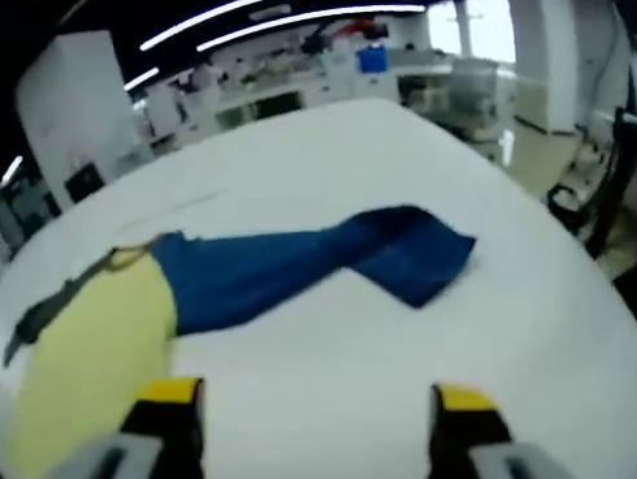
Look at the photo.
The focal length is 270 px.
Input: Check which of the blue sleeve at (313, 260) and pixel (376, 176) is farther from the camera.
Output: pixel (376, 176)
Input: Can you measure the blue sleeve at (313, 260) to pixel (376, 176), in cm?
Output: 19.5 centimetres
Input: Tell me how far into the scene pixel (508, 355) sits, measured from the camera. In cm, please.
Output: 14.3 centimetres
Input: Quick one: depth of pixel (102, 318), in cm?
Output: 26.0 centimetres
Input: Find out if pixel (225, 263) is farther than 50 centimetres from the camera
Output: no
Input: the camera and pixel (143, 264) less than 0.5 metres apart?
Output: yes
